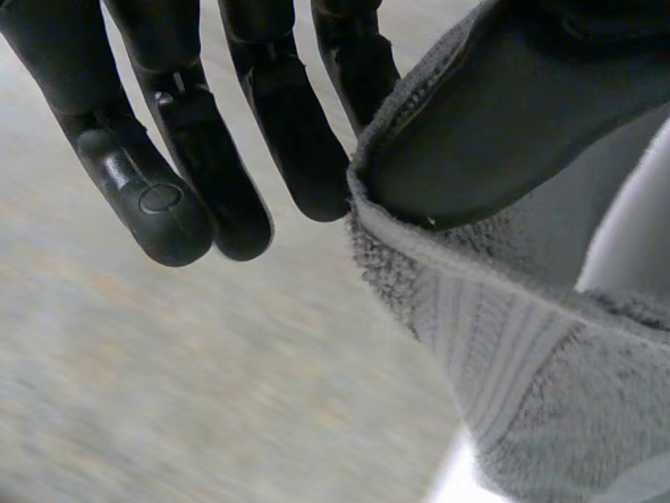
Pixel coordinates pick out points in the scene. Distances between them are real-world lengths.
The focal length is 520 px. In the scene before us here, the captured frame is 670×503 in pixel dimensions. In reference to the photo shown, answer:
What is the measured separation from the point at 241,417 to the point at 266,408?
0.030 meters

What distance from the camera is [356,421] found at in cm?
58.5

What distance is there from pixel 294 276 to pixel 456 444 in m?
0.267

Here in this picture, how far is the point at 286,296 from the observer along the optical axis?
595 mm

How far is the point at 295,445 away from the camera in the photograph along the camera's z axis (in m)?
0.579

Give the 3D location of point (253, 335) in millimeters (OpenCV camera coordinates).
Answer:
(-94, 97, 588)

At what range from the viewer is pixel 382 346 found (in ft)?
1.956

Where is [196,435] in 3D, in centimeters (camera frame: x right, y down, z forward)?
(-15.6, 20.7, 57.4)

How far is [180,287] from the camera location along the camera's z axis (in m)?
0.588

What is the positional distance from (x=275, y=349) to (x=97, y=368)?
0.203 m

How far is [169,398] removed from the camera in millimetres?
576

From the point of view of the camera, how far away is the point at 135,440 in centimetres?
56.9

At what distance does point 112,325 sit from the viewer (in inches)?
22.82

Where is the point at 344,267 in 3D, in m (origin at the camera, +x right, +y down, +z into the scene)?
(0.010, 0.019, 0.602)

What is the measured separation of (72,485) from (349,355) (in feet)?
1.124

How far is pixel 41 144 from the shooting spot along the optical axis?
23.37 inches

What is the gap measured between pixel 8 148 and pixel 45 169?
5.0cm

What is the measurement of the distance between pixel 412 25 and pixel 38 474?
67.9 centimetres
